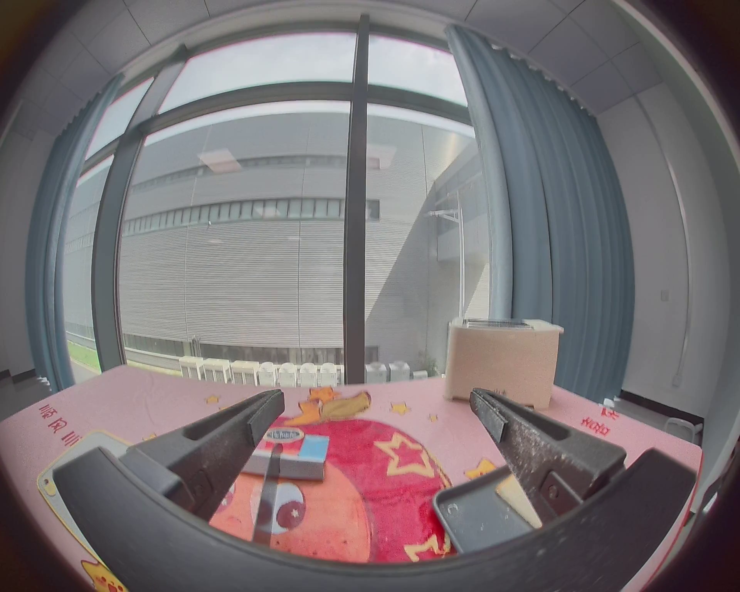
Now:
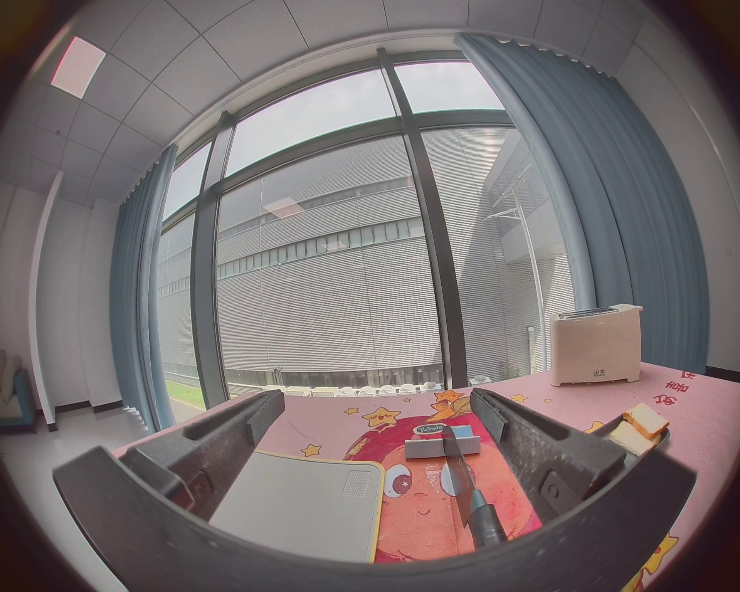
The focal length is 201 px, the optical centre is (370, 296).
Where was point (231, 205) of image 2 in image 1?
[156, 148]
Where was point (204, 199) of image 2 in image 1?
[127, 137]
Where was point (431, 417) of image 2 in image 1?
[290, 420]
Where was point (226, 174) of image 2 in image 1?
[159, 111]
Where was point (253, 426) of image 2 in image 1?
on the gripper
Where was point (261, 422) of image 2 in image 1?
on the gripper
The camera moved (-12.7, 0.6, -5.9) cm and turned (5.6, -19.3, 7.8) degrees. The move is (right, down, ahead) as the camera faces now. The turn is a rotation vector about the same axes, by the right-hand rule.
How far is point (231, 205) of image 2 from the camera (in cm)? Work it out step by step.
Same point in image 1: (156, 148)
Lens distortion: too large to triangulate
Depth: about 117.5 cm
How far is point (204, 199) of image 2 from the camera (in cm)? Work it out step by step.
Same point in image 1: (127, 137)
Lens distortion: too large to triangulate
Depth: about 110.5 cm
